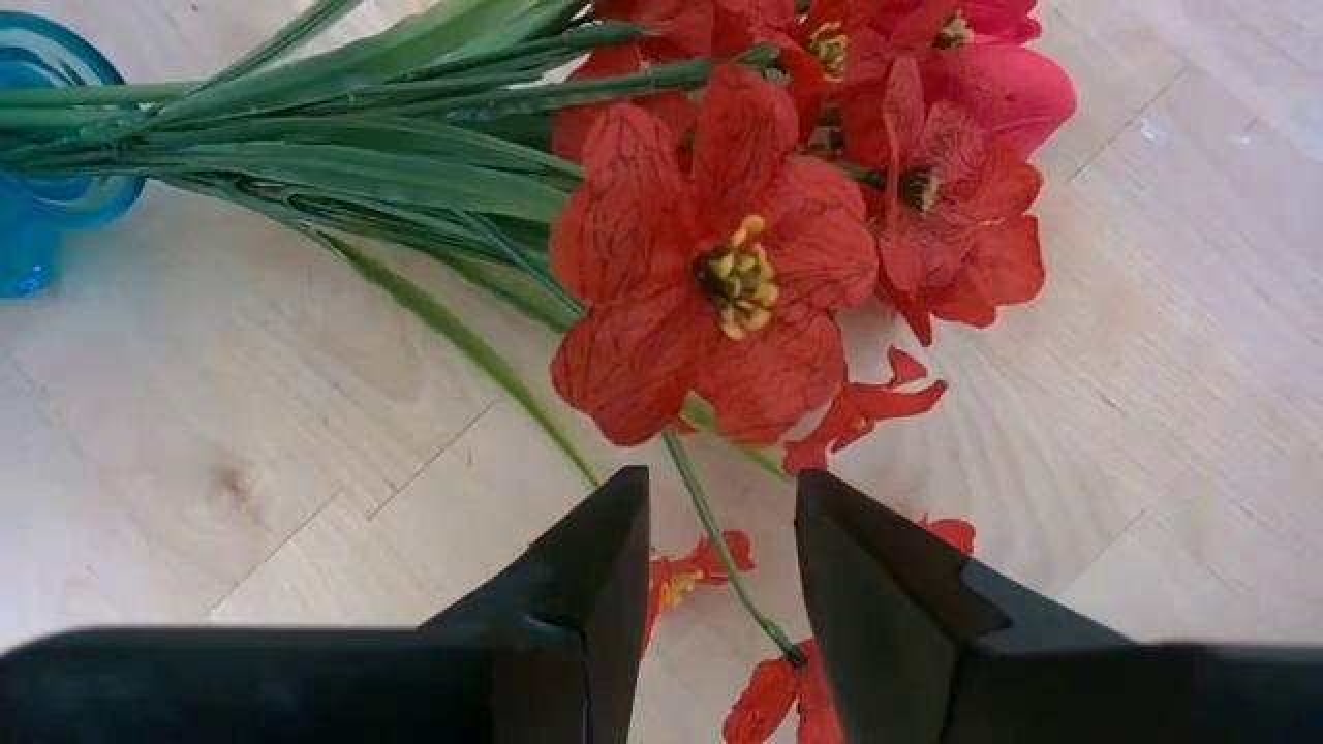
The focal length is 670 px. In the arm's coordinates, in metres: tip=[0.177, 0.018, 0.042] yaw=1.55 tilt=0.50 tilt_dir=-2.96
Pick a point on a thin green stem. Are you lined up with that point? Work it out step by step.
Thin green stem: pixel (722, 548)
Going straight down, the gripper lands at: (729, 481)
Gap right in the picture ~ -0.003 m
Gap up in the picture ~ -0.016 m
Picture right, in the arm's axes = (cos(yaw), sin(yaw)) = (cos(1.55), sin(1.55)) = (0.021, 1.000)
Picture up, in the arm's axes = (-sin(yaw), cos(yaw)) = (-1.000, 0.021)
Move = gap right * picture right + gap up * picture up = -0.003 * (0.021, 1.000) + (-0.016) * (-1.000, 0.021) = (0.016, -0.003) m
Goal = tip + move = (0.177, 0.018) + (0.016, -0.003) = (0.193, 0.015) m
Distance to move = sqrt(0.016**2 + (-0.003)**2) = 0.016 m
Lined up (within 0.02 m)? 0.016 < 0.02, so yes
